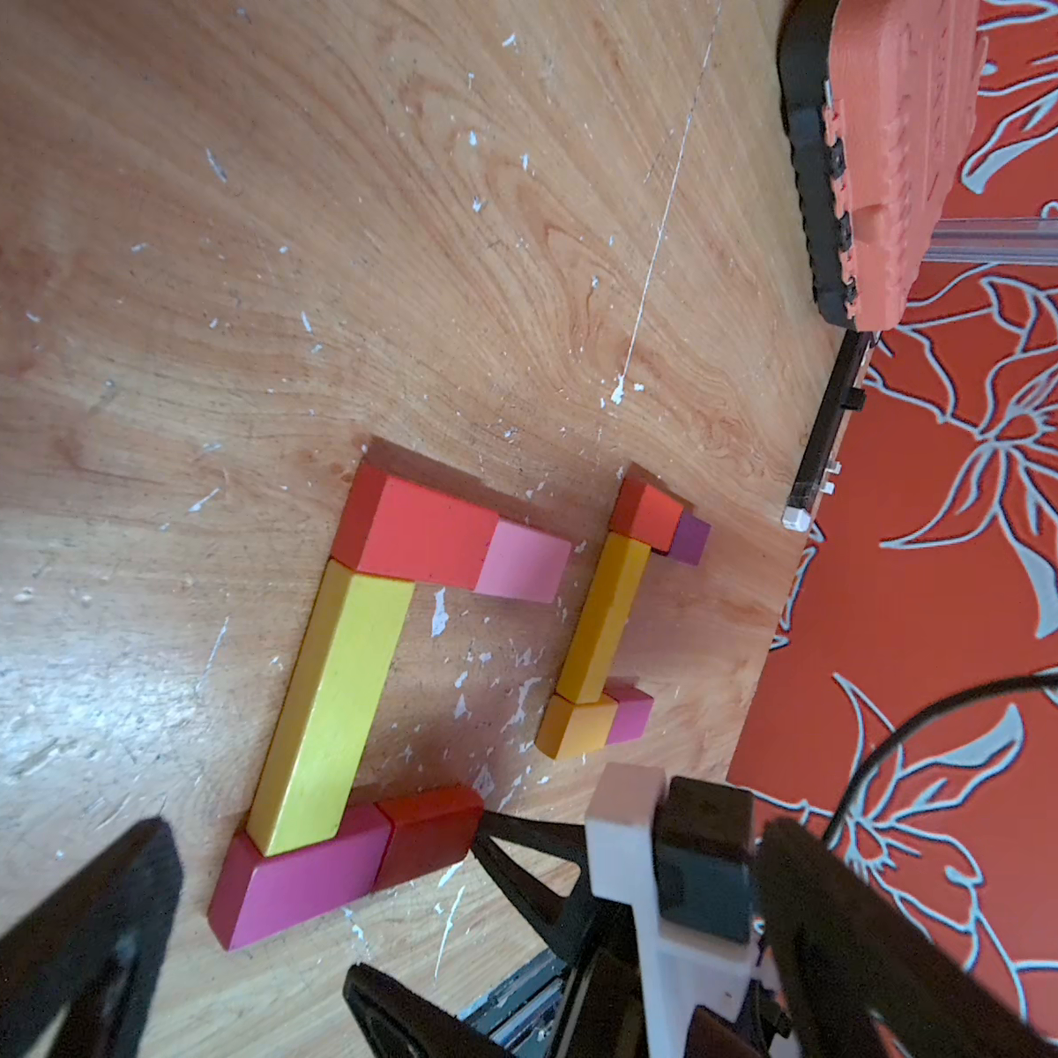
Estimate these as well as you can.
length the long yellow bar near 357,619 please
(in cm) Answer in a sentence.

The length of the long yellow bar near 357,619 is about 8.9 cm.

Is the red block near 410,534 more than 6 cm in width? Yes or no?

No.

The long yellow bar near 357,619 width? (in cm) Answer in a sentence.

The span of the long yellow bar near 357,619 from edge to edge is 3.0 cm.

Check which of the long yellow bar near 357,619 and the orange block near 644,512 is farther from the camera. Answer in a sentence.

Between the long yellow bar near 357,619 and the orange block near 644,512, the greater distance from the camera belongs to the orange block.

